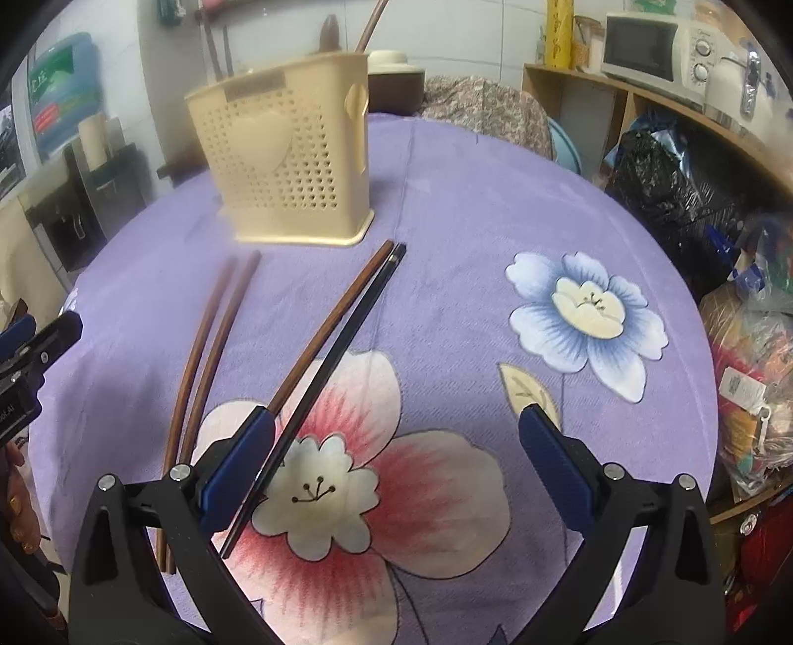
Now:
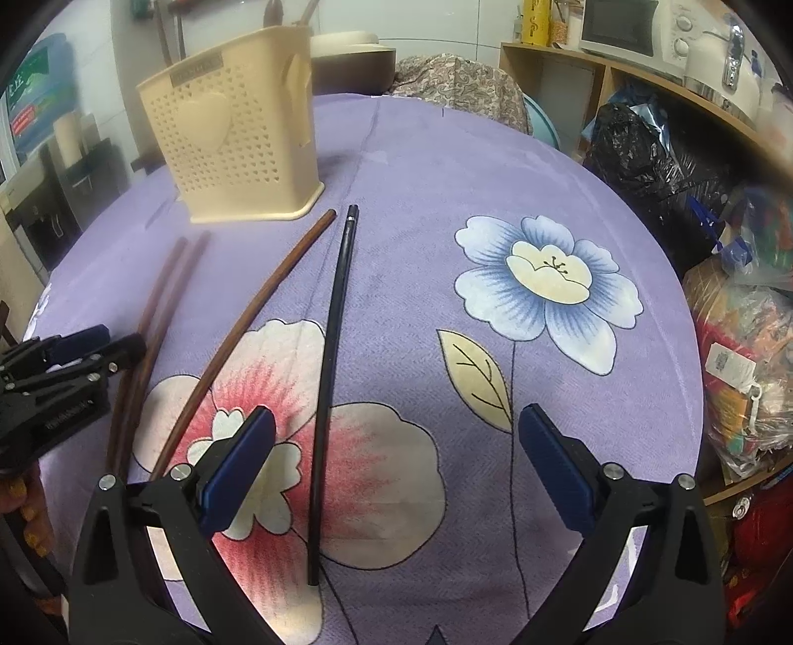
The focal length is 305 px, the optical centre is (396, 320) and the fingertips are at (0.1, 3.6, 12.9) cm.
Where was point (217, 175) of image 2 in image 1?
[271, 197]
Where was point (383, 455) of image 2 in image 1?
[455, 477]
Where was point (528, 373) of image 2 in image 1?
[574, 403]
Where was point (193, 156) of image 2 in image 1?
[245, 174]
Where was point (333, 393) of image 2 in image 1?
[407, 421]
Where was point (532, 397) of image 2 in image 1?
[578, 423]
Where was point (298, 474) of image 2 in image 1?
[376, 497]
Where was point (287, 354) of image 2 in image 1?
[359, 383]
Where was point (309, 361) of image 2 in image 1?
[381, 390]
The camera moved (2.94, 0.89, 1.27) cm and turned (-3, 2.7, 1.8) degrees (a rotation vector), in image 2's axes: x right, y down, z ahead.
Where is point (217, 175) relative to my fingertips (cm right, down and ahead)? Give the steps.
In image 1: (271, 197)
Lens distortion: too large to triangulate
Depth by eye ≈ 19.7 cm
Right of the camera ≈ -14.6 cm
Down from the camera ≈ -11.8 cm
Offset = (right, down, depth) − fingertips = (-14.6, -11.8, 19.7) − (0.1, 3.6, 12.9) = (-14.7, -15.4, 6.8) cm
Between the fingers? no
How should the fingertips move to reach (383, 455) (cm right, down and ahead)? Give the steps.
In image 1: (455, 477)
Lens distortion: too large to triangulate
Depth by eye ≈ 11.8 cm
Right of the camera ≈ -0.6 cm
Down from the camera ≈ 5.6 cm
Offset = (right, down, depth) − fingertips = (-0.6, 5.6, 11.8) − (0.1, 3.6, 12.9) = (-0.7, 2.0, -1.1) cm
Between the fingers? maybe
